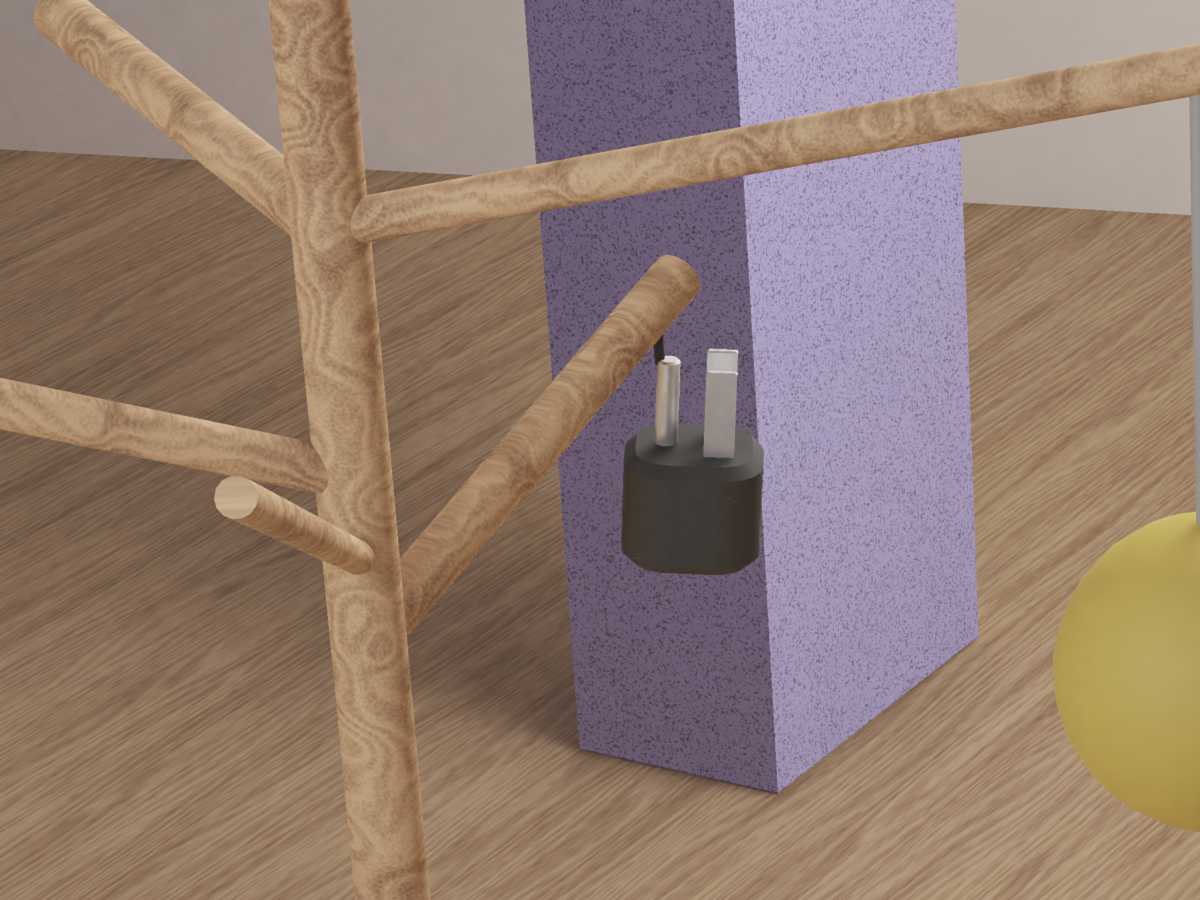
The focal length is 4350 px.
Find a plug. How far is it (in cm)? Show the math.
Pixel: (693, 481)
Endpoints: (624, 459), (763, 463)
Span in the image = √((763 − 624)² + (463 − 459)²) = 139 px
Physical span ≈ 2.9 cm
Depth = focal length × physical span ÷ span in the image = 4350 × 2.9 ÷ 139 = 90.8 cm
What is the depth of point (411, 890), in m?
0.85
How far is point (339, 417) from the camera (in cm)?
80.8
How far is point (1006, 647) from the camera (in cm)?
330.4
